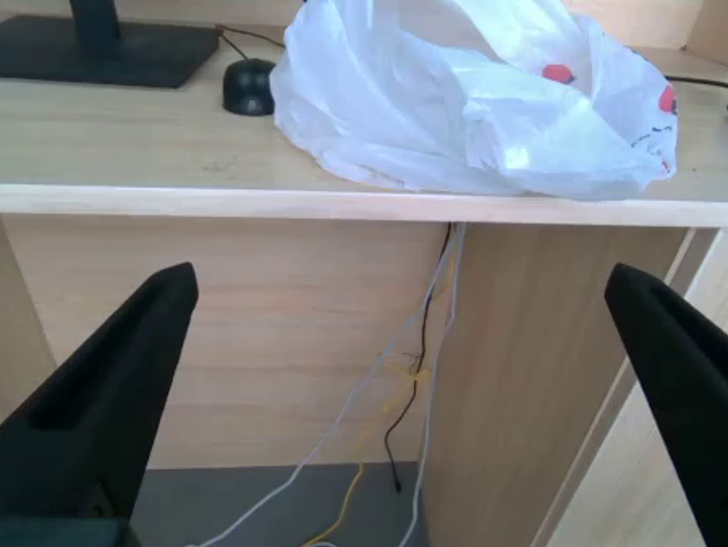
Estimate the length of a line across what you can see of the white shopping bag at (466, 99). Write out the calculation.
Physical span ≈ 28.9 cm
Opposite edges: (275, 99), (673, 99)
Span in pixels = 673 − 275 = 398 px
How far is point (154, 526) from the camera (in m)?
1.041
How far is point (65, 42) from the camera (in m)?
0.498
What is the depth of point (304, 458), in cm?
114.1
